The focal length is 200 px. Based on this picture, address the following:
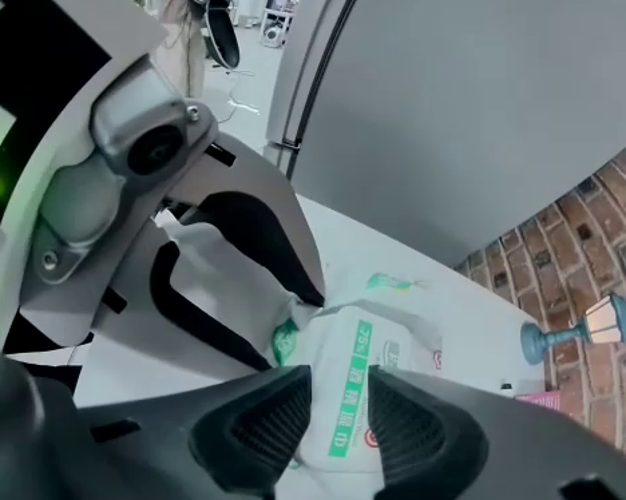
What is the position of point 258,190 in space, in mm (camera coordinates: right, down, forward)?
(-26, -29, 97)

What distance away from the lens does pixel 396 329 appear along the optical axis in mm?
124

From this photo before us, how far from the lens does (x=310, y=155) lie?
362mm

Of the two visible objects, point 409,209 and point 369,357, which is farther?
point 409,209

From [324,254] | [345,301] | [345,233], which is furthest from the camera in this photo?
[345,233]

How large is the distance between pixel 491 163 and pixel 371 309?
0.352 m

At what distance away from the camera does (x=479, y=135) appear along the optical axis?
235mm

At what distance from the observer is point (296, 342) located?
117 millimetres

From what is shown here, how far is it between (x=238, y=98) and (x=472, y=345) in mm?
2275

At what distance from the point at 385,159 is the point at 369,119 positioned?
76 millimetres

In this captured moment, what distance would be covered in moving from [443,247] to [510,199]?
200 millimetres

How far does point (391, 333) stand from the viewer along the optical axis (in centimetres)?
12.1

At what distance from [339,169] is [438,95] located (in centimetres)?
20.6

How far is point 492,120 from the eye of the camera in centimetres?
20.9

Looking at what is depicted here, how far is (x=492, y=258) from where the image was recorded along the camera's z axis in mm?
426

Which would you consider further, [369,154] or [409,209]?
[409,209]

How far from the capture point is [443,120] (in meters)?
0.243

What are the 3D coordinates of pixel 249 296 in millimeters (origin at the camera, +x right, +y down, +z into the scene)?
(-49, 35, 151)

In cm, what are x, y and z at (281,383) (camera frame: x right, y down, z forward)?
(-1.5, 5.7, 7.7)

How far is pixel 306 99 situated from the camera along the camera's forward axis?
280 millimetres

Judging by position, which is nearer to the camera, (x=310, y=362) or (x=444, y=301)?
(x=310, y=362)

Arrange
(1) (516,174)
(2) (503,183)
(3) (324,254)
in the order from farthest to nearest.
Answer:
(2) (503,183)
(1) (516,174)
(3) (324,254)
